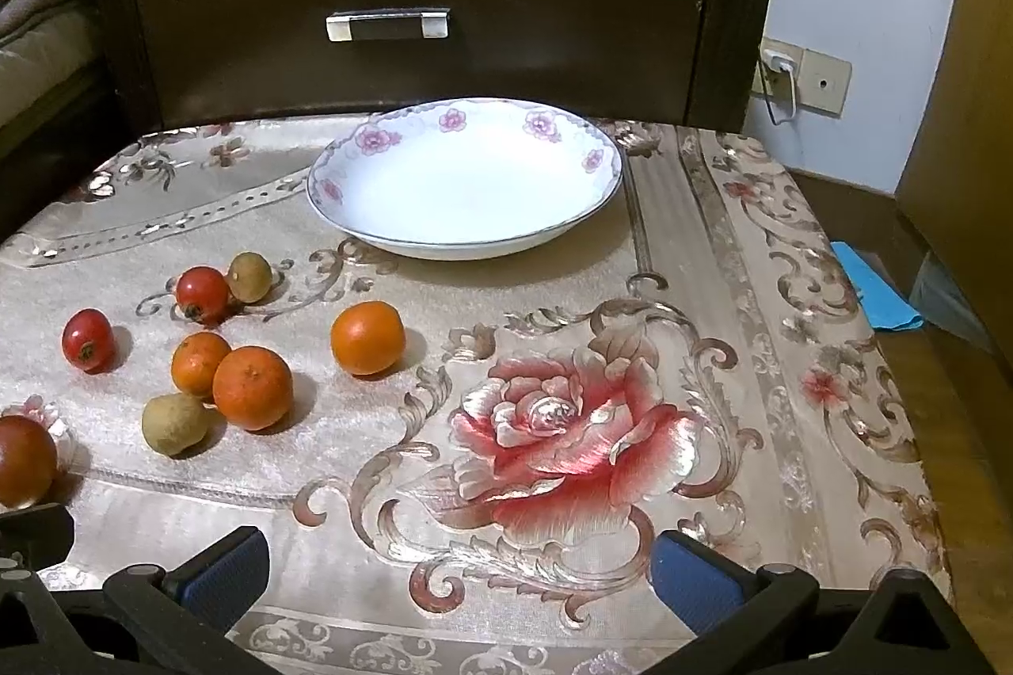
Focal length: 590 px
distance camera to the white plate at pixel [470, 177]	35 cm
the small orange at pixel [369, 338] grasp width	3 cm
